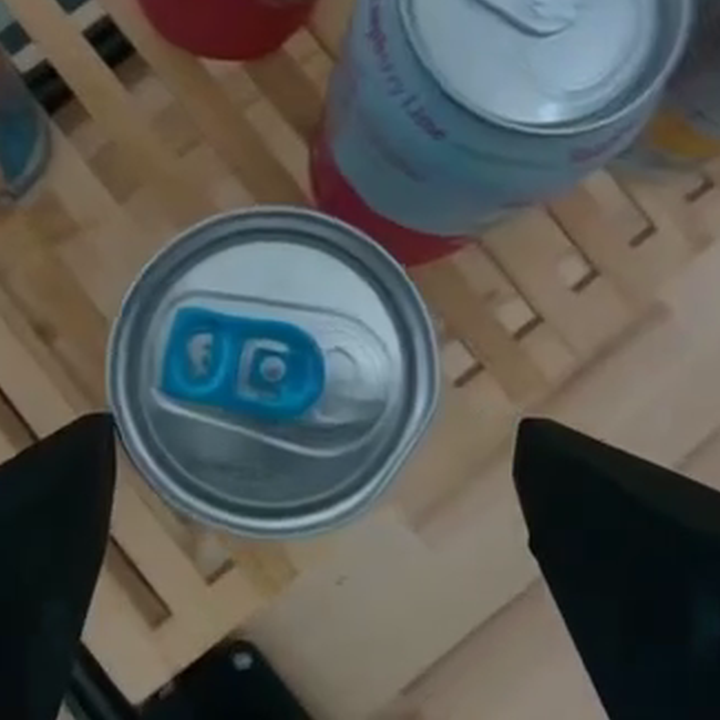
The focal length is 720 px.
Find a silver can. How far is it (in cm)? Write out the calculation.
Location: (271, 366)
Opposite edges: (197, 519), (345, 224)
Apparent size = √((345 - 197)² + (519 - 224)²) = 330 px
Physical size ≈ 5.2 cm
Depth = focal length × physical size / apparent size = 720 × 5.2 / 330 = 11.3 cm
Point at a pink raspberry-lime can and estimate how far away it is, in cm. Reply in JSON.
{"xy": [517, 34], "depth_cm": 13.4}
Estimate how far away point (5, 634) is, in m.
0.069
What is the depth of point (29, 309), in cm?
24.9
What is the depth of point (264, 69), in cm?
25.5
